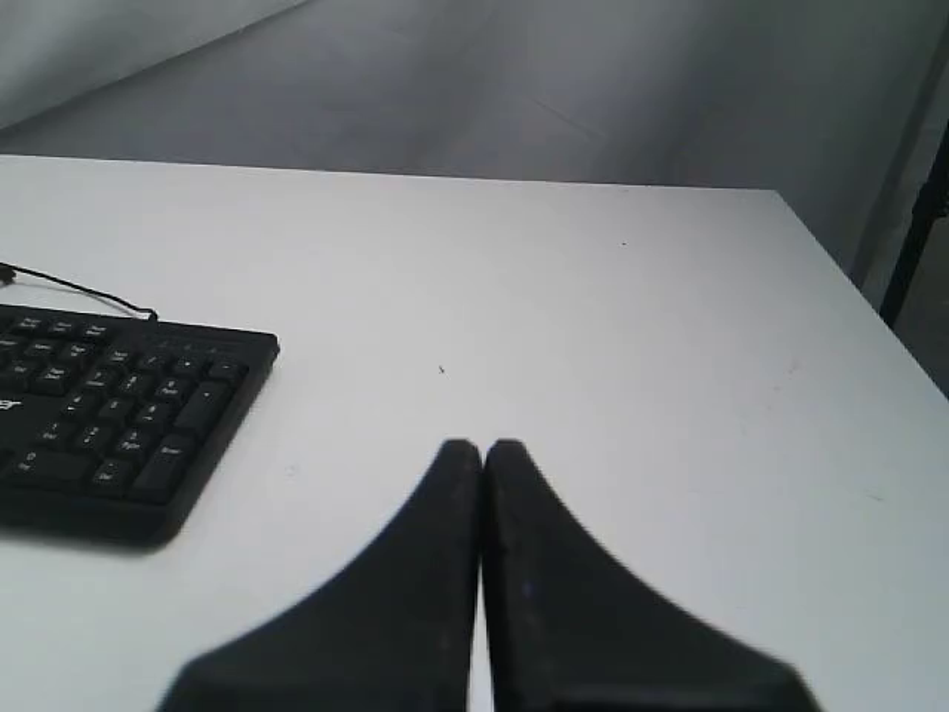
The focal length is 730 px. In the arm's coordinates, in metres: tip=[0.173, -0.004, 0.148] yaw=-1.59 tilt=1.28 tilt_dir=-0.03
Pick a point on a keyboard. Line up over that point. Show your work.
Keyboard: at (120, 423)
Going straight down, the gripper lands: below the picture
Offset right in the picture: about -0.157 m
Offset up in the picture: about 0.171 m
Picture right, in the arm's axes = (cos(yaw), sin(yaw)) = (cos(-1.59), sin(-1.59)) = (-0.019, -1.000)
Picture up, in the arm's axes = (-sin(yaw), cos(yaw)) = (1.000, -0.019)
Move = offset right * picture right + offset up * picture up = -0.157 * (-0.019, -1.000) + 0.171 * (1.000, -0.019) = (0.174, 0.154) m
Target = tip + move = (0.173, -0.004) + (0.174, 0.154) = (0.347, 0.150) m
Distance to move = sqrt(0.174^2 + 0.154^2) = 0.232 m
Already lined up (within 0.02 m)? 0.232 >= 0.02, so no
